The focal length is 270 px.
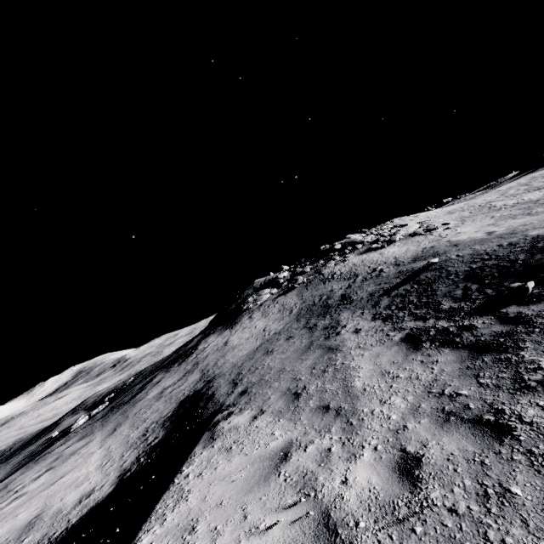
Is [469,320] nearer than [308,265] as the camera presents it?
Yes

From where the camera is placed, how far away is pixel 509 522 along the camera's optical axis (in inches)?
83.4

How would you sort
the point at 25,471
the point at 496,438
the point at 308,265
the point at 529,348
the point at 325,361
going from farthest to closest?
the point at 308,265, the point at 25,471, the point at 325,361, the point at 529,348, the point at 496,438

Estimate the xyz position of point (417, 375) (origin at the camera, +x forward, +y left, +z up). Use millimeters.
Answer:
(5000, -2680, -1898)

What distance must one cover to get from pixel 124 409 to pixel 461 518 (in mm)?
14977

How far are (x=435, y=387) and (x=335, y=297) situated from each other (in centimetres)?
1042

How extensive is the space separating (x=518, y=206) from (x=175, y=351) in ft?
92.0

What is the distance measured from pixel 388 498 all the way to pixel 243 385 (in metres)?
7.19

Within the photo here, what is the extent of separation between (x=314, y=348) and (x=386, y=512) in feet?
21.7

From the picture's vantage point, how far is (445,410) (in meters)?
3.75

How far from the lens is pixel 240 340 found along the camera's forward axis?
15.9 meters

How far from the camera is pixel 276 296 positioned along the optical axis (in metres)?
22.6

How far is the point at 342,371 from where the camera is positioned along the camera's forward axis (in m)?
6.47

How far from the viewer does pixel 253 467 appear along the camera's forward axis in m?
4.22

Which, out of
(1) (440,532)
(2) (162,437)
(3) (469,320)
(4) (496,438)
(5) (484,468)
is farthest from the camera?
(2) (162,437)

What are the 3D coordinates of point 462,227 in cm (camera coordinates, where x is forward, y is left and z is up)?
(1781, -1250, 292)

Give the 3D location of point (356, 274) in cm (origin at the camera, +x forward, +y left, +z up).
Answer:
(1727, -537, -19)

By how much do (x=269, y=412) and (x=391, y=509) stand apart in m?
4.08

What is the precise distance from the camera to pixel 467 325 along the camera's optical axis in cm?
610

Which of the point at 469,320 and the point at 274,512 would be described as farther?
the point at 469,320

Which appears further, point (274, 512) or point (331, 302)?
point (331, 302)

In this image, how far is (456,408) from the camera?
3.70 meters

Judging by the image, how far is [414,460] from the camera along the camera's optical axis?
3.18m
